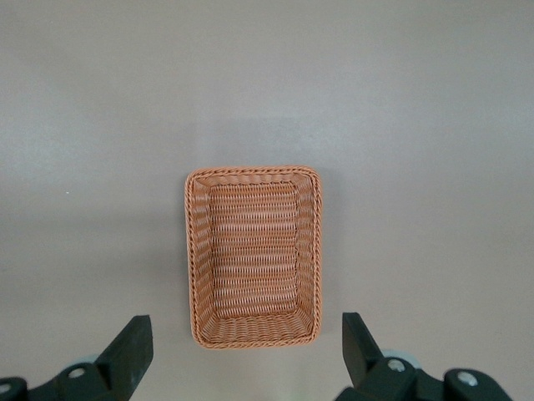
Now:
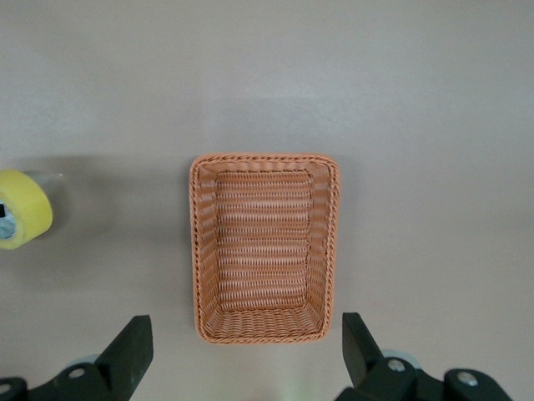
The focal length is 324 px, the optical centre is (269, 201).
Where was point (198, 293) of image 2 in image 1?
[194, 299]
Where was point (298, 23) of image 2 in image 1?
[279, 53]
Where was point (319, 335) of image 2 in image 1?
[310, 338]
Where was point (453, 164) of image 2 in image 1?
[427, 172]
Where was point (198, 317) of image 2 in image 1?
[195, 323]
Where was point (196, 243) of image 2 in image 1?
[192, 251]
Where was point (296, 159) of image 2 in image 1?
[281, 171]
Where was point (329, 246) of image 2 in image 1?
[315, 251]
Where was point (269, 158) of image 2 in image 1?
[256, 170]
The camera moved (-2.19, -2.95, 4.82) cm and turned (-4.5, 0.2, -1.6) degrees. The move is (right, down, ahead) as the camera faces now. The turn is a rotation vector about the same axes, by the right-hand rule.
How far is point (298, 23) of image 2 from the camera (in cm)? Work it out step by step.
Match in image 1: (279, 53)
Lens distortion: small
Corrected for the turn = (279, 53) rotated by (4.5, -0.2, 1.6) degrees = (283, 21)
Disparity in x = 283 - 298 = -15 px
Pixels from centre = 283 - 269 = 14 px
Depth = (focal length × move right - pixels from centre × move ahead) / disparity = (324 × (-2.19) - 14 × 4.82) / (-15) = (-709.56 - 67.48) / (-15) = -777.04 / (-15) = 51.8 cm
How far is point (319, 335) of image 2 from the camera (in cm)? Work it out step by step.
Match in image 1: (310, 338)
Lens distortion: small
Corrected for the turn = (310, 338) rotated by (4.5, -0.2, 1.6) degrees = (304, 310)
Disparity in y = 310 - 335 = -25 px
Pixels from centre = 310 - 201 = 109 px
Depth = (focal length × move down - pixels from centre × move ahead) / disparity = (324 × (-2.95) - 109 × 4.82) / (-25) = (-955.8 - 525.38) / (-25) = -1481.18 / (-25) = 59.2 cm
